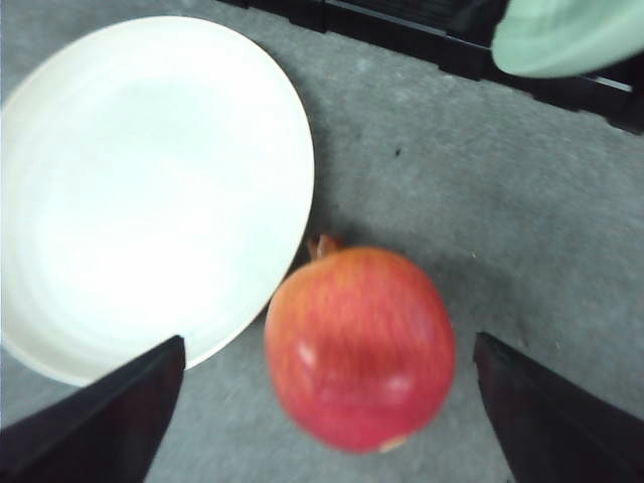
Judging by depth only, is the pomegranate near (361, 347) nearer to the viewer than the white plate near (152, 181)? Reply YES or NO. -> YES.
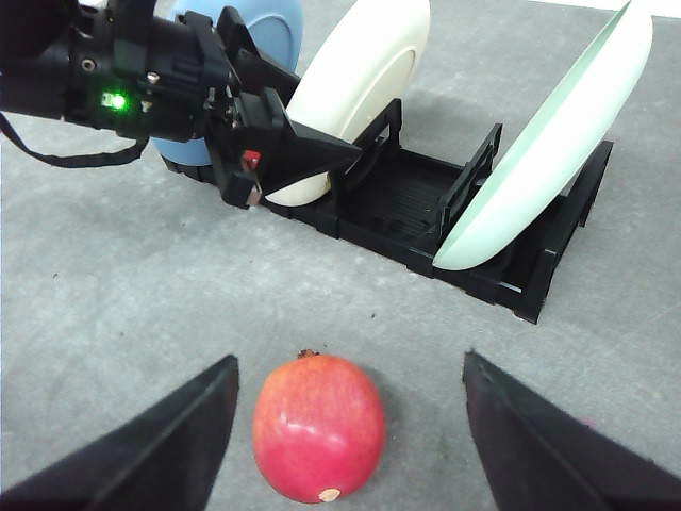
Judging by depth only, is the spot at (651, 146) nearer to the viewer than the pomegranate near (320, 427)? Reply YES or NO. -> NO.
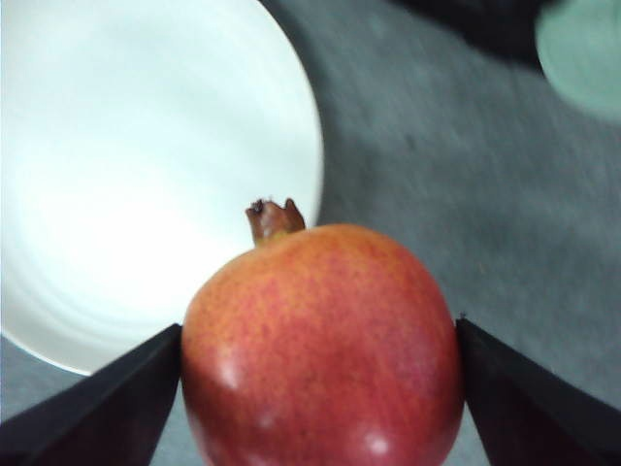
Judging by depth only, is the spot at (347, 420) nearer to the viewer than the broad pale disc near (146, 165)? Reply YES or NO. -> YES.
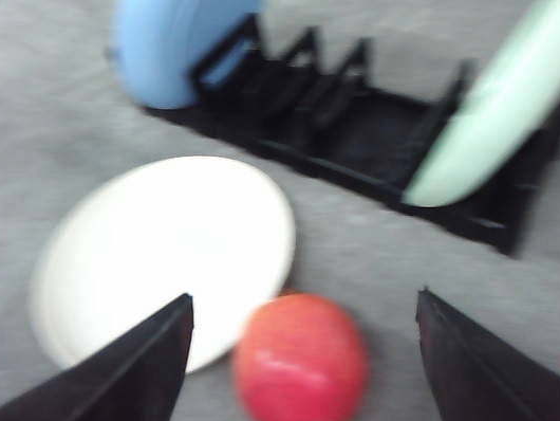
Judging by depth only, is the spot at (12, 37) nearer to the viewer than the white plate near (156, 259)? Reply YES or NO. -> NO.
